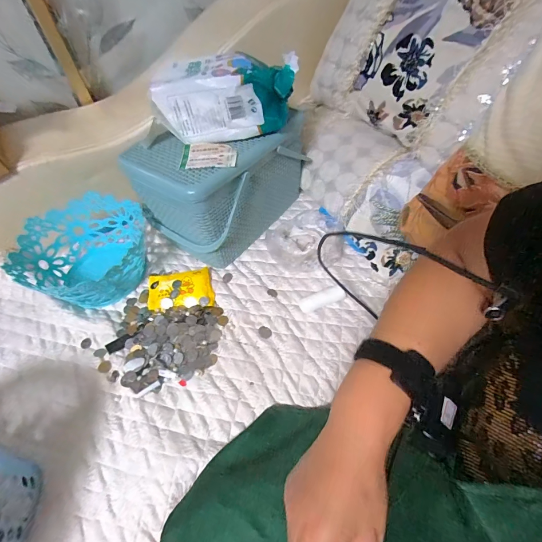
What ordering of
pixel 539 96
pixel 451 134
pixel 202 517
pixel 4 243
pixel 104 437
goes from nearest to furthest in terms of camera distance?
pixel 202 517, pixel 539 96, pixel 104 437, pixel 451 134, pixel 4 243

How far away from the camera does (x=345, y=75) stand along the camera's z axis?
0.69 m

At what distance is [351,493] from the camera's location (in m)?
0.24

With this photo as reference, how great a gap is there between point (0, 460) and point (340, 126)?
794 mm

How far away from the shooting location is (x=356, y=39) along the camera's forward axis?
25.78 inches

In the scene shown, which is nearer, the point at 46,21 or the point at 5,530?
the point at 5,530

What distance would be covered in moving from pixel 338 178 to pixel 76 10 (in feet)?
2.29

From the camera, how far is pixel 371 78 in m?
0.63

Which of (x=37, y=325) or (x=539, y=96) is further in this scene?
(x=37, y=325)

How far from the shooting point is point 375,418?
0.869 feet

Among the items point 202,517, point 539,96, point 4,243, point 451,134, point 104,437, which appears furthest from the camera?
point 4,243

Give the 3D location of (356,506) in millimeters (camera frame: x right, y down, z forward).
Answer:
(62, 169, 235)

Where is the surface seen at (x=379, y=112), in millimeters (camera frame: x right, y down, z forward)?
(207, -304, 635)

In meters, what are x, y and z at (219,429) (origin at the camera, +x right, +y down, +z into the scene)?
(-0.075, 0.230, 0.477)

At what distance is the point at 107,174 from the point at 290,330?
1.741 feet

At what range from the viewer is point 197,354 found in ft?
1.78

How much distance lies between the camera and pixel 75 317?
0.59m

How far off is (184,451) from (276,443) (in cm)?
12.9

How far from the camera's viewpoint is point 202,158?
0.53m

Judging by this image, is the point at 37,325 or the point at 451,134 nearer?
the point at 451,134

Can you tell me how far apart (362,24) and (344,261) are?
0.46 metres

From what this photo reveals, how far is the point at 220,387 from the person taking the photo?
50.7cm

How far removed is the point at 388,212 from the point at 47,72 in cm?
82.7
